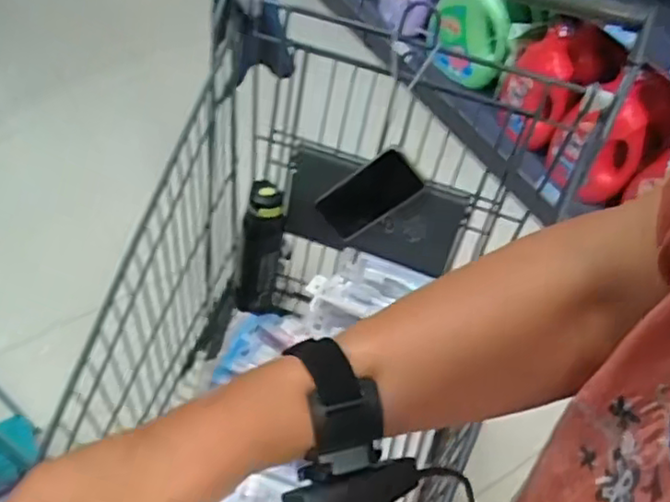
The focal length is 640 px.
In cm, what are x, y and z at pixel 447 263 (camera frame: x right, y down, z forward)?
(16.0, 1.8, 92.3)

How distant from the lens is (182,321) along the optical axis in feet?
2.881

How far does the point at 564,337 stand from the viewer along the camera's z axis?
333 mm

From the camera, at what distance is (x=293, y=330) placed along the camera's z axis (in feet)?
3.112

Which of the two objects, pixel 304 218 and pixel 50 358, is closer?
pixel 304 218

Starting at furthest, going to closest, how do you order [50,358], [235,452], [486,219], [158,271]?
1. [50,358]
2. [486,219]
3. [158,271]
4. [235,452]

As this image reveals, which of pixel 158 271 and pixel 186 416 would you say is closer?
pixel 186 416

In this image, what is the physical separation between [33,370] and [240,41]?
39.23 inches

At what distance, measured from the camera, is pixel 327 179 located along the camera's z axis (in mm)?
926

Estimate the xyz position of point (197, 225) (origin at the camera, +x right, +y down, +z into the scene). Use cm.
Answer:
(-18.3, -3.4, 85.3)

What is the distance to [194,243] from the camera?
84.3 cm

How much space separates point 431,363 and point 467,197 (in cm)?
58.7

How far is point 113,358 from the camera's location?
0.706 m

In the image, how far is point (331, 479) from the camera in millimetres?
332

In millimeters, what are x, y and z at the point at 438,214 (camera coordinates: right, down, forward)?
(145, -52, 908)

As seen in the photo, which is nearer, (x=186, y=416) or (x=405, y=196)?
(x=186, y=416)

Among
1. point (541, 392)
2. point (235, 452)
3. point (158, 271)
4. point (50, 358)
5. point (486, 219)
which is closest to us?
point (235, 452)

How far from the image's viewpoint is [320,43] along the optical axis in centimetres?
81.0

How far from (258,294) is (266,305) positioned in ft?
0.101

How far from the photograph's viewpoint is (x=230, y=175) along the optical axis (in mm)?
946

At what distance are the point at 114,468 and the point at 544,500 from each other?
0.737 feet

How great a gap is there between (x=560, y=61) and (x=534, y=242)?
1240 mm

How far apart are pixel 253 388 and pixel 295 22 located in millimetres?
608
